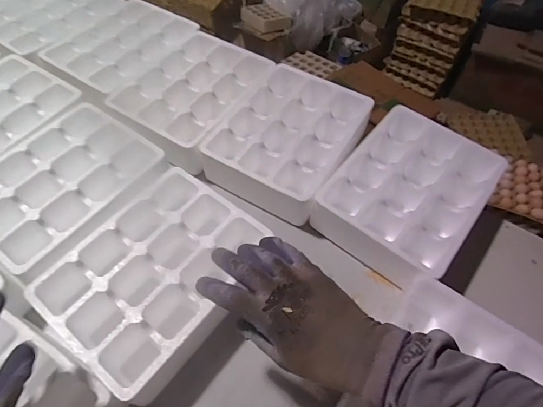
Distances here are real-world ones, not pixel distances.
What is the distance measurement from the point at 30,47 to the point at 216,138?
41.4 centimetres

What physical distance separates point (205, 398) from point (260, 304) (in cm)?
20.4

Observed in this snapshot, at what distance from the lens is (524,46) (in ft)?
5.59

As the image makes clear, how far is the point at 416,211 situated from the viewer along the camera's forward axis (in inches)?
19.25

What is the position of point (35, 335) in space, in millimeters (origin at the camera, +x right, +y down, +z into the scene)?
(-255, 142, 399)

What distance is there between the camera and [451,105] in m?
1.80

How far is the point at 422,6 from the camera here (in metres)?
1.65

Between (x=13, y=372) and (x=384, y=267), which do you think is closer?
(x=13, y=372)

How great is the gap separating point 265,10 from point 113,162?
167.2cm

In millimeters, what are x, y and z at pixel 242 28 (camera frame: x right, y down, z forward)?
(-145, -887, 1877)

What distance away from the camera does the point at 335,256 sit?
530 mm

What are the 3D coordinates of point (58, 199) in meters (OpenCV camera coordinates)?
(-0.283, -0.005, 0.490)

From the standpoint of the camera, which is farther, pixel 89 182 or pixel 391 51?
pixel 391 51

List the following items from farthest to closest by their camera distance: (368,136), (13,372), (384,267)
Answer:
(368,136) → (384,267) → (13,372)

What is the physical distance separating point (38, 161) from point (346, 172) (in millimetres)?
450

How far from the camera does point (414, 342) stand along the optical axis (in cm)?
27.2

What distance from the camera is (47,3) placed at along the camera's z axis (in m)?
0.77

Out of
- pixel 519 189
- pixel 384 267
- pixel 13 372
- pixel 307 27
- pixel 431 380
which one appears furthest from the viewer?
pixel 307 27

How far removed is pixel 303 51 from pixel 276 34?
0.20 m

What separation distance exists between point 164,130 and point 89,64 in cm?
21.6

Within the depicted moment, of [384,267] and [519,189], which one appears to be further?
[519,189]

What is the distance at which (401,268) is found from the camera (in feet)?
1.56

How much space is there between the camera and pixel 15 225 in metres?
0.47
